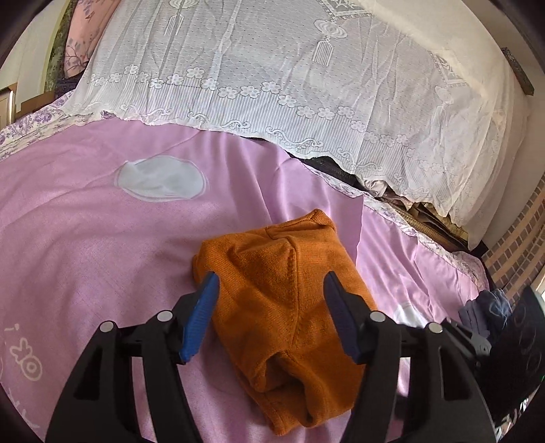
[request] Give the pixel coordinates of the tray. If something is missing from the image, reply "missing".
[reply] missing
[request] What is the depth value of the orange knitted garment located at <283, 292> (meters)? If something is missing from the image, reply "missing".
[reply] About 0.174m.
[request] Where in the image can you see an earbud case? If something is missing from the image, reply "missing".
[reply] missing
